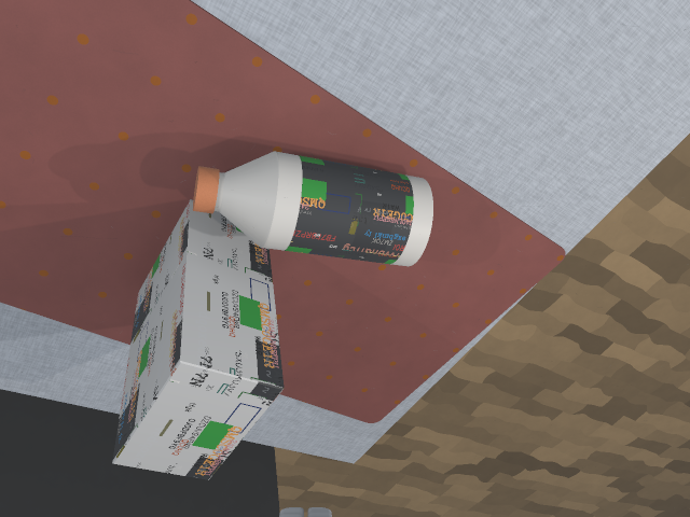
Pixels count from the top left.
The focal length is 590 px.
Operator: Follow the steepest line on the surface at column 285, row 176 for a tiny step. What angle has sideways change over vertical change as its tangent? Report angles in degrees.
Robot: 27 deg
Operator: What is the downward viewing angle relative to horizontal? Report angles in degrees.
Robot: 49 deg
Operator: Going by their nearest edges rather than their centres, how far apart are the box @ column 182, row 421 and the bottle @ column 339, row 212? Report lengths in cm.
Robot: 1.1 centimetres
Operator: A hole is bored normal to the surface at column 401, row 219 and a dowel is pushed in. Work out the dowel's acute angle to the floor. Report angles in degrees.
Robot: 56 deg
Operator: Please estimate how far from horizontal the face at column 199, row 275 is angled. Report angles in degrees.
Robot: 90 deg
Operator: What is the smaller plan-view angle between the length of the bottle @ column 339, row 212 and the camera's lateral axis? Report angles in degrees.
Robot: 17 deg
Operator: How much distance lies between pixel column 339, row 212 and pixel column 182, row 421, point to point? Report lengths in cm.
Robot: 16.0 centimetres
